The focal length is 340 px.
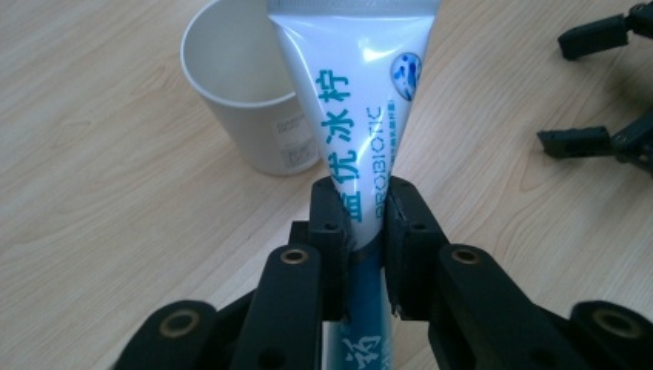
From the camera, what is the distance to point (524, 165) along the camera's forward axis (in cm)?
24.3

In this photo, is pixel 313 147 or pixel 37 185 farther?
pixel 37 185

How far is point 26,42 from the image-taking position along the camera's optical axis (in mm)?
295

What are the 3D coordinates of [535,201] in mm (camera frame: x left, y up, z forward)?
(-147, -11, 234)

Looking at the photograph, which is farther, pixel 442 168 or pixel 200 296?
pixel 442 168

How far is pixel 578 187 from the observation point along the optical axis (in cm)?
23.6

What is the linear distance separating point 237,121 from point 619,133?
22.4 centimetres

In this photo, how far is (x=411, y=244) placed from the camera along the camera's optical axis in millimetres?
78

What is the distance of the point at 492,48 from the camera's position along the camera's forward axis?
0.921 feet

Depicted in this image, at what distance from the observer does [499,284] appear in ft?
0.205

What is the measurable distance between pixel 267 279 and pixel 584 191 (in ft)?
0.849

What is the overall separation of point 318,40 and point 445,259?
58mm

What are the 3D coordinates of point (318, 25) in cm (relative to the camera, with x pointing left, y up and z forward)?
(0.2, 3.8, 7.9)

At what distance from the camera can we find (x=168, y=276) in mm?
222

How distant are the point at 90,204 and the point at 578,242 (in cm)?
34.2

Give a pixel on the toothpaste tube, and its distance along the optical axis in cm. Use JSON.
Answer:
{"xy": [350, 100], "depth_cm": 8.3}

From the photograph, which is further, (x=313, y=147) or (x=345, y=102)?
(x=313, y=147)

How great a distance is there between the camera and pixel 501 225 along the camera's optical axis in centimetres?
22.8
